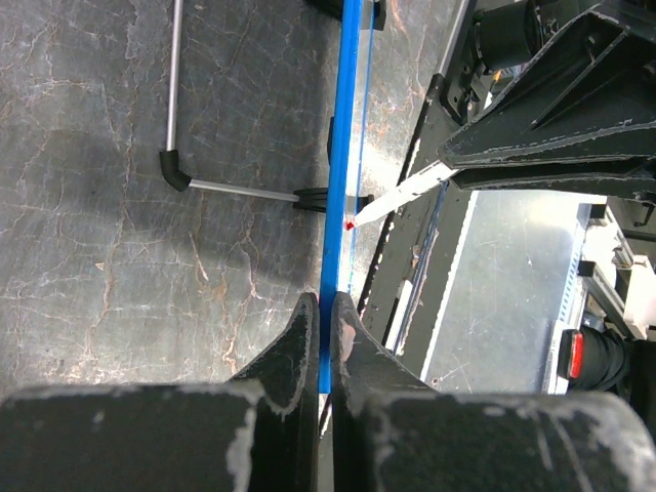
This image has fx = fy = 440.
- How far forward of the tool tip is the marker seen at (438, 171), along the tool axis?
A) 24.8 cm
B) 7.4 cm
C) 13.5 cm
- B
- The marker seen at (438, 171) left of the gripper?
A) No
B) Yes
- A
